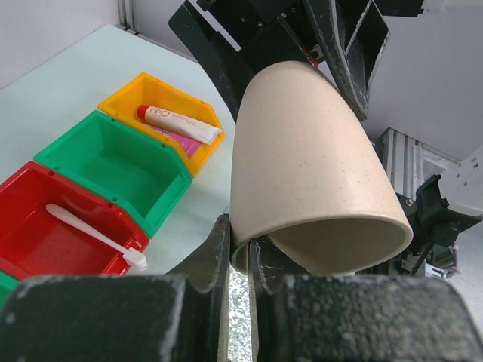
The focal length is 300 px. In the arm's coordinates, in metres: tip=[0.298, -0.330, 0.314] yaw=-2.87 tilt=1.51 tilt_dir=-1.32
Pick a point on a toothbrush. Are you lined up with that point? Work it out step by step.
Toothbrush: at (134, 258)
Spot straight below the gripper: (240, 218)
Gap right in the image: about -0.081 m
Gap up in the image: about 0.066 m, ignoring height (the point only appears below the landing spot because of the viewpoint)
Image right, in the arm's axes = (cos(yaw), sin(yaw)) = (cos(-2.87), sin(-2.87)) = (-0.963, -0.268)
Image up, in the arm's axes = (-sin(yaw), cos(yaw)) = (0.268, -0.963)
Move = gap right * image right + gap up * image up = -0.081 * (-0.963, -0.268) + 0.066 * (0.268, -0.963) = (0.096, -0.042) m
Target = tip + move = (0.298, -0.330) + (0.096, -0.042) = (0.394, -0.372) m
Distance to move = sqrt(0.096^2 + (-0.042)^2) = 0.105 m
Lined up (within 0.02 m)? 0.105 >= 0.02, so no
